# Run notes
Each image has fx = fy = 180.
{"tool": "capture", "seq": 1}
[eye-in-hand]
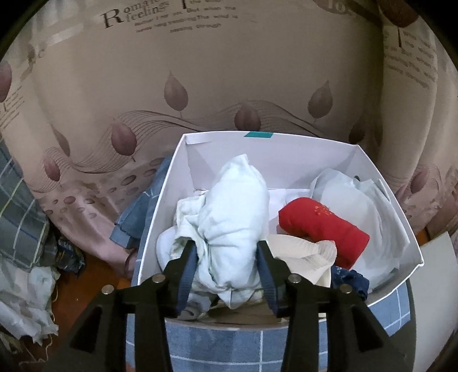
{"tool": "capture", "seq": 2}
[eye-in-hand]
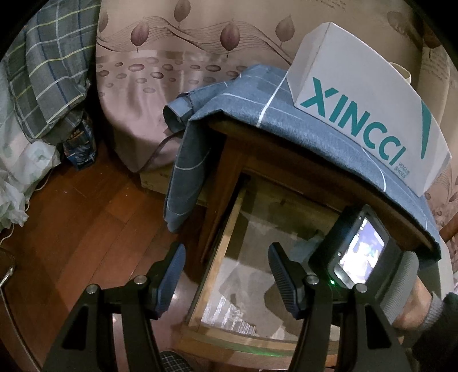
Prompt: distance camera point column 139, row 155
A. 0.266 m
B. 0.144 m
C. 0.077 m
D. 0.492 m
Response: D.

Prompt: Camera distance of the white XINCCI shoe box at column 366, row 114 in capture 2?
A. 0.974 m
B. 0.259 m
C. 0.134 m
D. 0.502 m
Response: C.

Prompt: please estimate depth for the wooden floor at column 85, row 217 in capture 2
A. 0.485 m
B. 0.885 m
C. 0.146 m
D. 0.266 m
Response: A.

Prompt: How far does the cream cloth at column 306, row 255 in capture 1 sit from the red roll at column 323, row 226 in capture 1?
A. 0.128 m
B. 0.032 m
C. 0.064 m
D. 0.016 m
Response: C.

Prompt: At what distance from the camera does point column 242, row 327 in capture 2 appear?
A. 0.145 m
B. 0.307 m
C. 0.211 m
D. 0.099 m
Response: C.

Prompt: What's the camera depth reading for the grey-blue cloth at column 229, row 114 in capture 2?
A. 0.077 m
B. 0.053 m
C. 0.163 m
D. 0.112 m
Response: D.

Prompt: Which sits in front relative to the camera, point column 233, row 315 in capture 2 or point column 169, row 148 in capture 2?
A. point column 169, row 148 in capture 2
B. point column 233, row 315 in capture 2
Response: B.

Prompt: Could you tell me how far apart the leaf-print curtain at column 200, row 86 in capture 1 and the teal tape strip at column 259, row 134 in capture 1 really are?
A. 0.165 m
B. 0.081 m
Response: A.

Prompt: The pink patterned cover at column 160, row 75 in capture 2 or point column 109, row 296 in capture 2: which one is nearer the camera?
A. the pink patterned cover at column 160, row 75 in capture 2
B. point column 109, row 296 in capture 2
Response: B.

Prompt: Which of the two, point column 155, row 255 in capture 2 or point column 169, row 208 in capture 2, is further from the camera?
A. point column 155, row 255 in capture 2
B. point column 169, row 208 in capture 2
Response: A.

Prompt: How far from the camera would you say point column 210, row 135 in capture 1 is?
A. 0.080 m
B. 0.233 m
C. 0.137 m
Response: B.

